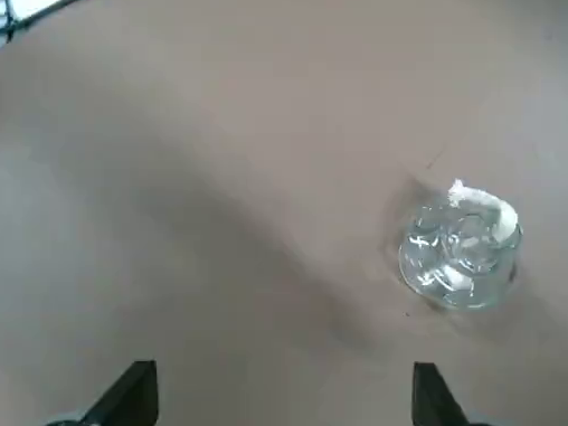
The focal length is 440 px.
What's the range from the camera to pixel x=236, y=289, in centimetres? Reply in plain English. Seen from the camera, pixel x=236, y=289 lies at a depth of 30 centimetres.
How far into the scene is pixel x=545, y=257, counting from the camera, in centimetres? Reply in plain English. The camera is separated from pixel x=545, y=257 by 33 centimetres.
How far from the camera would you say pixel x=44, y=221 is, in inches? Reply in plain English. From the viewpoint of this photo, pixel x=44, y=221 is 12 inches away.
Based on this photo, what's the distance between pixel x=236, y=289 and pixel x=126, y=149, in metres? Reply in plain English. The straight-line distance between pixel x=236, y=289 and pixel x=126, y=149 is 0.13 metres.
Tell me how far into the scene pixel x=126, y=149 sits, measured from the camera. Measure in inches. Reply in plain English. From where the picture was taken, pixel x=126, y=149 is about 13 inches away.
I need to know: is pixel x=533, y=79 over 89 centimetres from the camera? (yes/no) no
